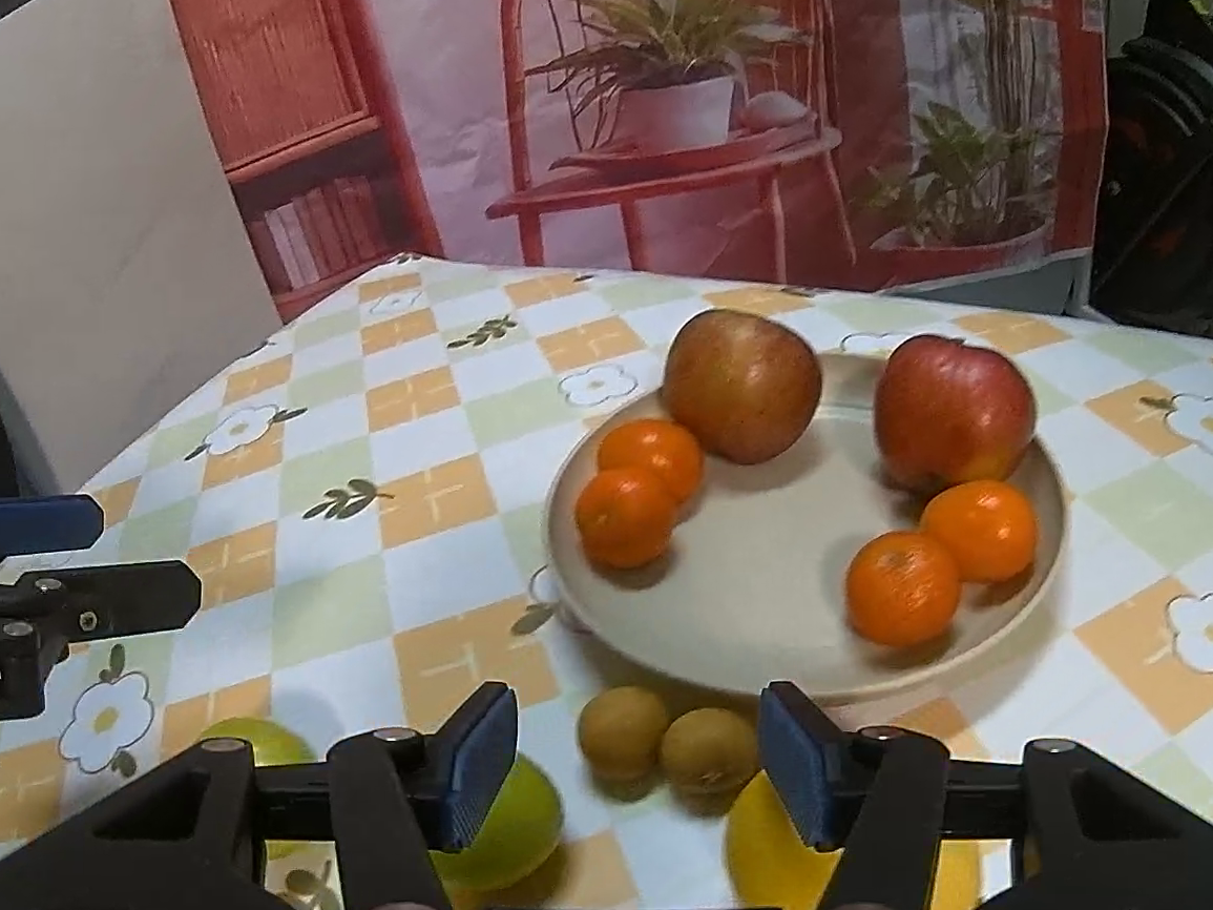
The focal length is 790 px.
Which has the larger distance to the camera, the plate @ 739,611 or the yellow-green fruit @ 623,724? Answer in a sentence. Between the plate @ 739,611 and the yellow-green fruit @ 623,724, the more distant from the lens is the plate.
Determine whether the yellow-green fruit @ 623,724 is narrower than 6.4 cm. Yes
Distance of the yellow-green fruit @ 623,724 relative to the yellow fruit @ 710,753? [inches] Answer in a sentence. The estimated distance from the yellow-green fruit @ 623,724 to the yellow fruit @ 710,753 is 1 in.
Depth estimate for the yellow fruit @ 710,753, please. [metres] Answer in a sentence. In camera coordinates, the yellow fruit @ 710,753 has a depth of 0.21 m.
